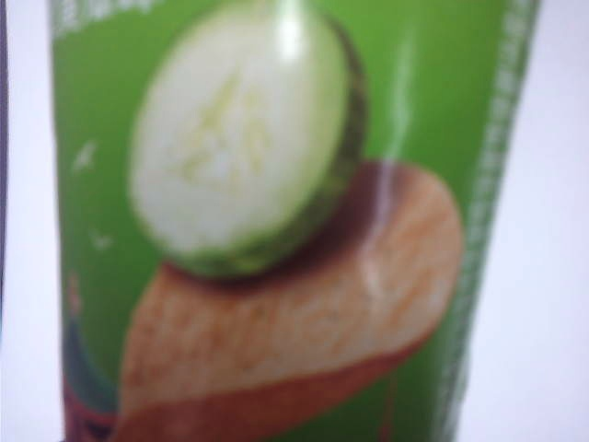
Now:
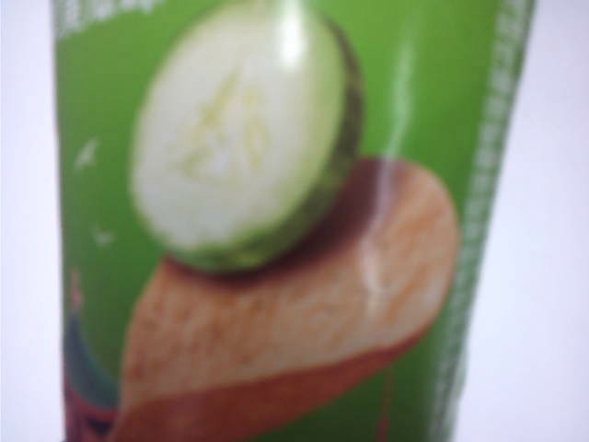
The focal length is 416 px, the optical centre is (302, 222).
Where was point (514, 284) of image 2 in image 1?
[543, 234]
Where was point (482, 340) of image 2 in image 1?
[508, 289]
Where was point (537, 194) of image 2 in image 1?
[571, 141]
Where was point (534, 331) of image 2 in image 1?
[561, 281]
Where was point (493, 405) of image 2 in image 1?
[516, 354]
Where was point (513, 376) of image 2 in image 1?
[538, 325]
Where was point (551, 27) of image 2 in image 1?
out of view
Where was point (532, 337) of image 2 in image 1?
[559, 287]
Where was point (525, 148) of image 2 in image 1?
[560, 93]
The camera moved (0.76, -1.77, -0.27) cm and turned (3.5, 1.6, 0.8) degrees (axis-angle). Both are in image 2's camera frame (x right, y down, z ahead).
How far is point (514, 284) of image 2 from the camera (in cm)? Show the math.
In image 1: (543, 234)
Lens distortion: small
Corrected for the turn = (543, 234) rotated by (-3.5, -1.6, -0.8) degrees = (529, 256)
Parallax in y = 256 - 284 = -28 px
Pixels from centre = 256 - 222 = 34 px
Depth = (focal length * move down - pixels from centre * move ahead) / parallax = (416 * (-1.77) - 34 * (-0.27)) / (-28) = (-736.32 - (-9.18)) / (-28) = -727.14 / (-28) = 26.0 cm
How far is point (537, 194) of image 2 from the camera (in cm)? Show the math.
In image 1: (571, 141)
Lens distortion: small
Corrected for the turn = (571, 141) rotated by (-3.5, -1.6, -0.8) degrees = (551, 165)
Parallax in y = 165 - 194 = -29 px
Pixels from centre = 165 - 222 = -57 px
Depth = (focal length * move down - pixels from centre * move ahead) / parallax = (416 * (-1.77) - (-57) * (-0.27)) / (-29) = (-736.32 - 15.39) / (-29) = -751.71 / (-29) = 25.9 cm
